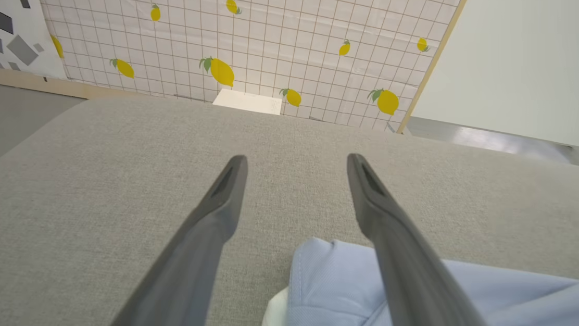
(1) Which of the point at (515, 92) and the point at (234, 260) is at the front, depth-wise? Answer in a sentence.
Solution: Of the point at (515, 92) and the point at (234, 260), the shallower in depth is the point at (234, 260).
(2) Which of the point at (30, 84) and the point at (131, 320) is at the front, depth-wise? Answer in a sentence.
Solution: Of the point at (30, 84) and the point at (131, 320), the shallower in depth is the point at (131, 320).
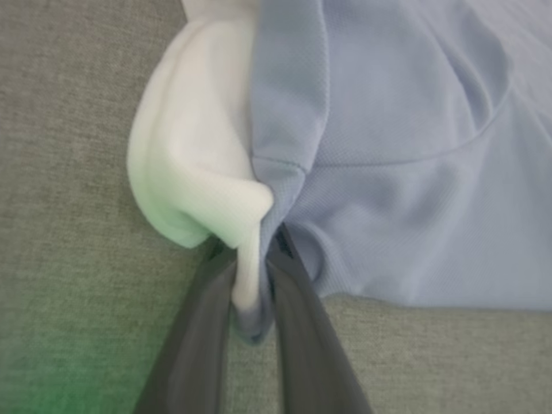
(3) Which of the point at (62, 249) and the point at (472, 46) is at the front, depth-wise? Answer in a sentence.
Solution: Of the point at (62, 249) and the point at (472, 46), the shallower in depth is the point at (62, 249).
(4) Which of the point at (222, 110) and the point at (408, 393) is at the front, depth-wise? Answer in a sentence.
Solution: Of the point at (222, 110) and the point at (408, 393), the shallower in depth is the point at (222, 110).
